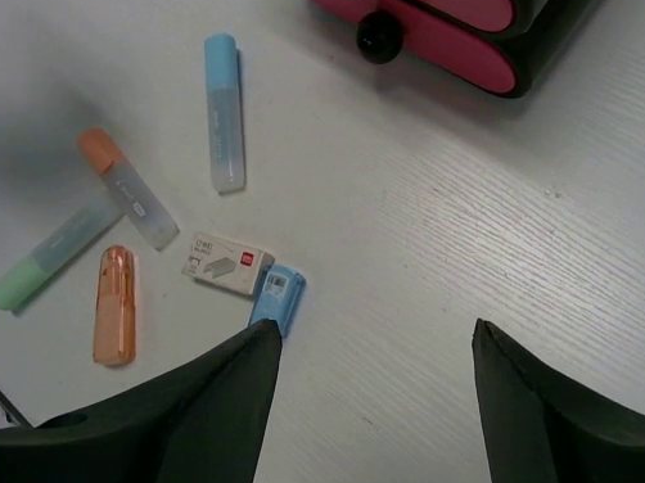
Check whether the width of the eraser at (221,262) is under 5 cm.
Yes.
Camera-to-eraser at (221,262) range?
33.1 cm.
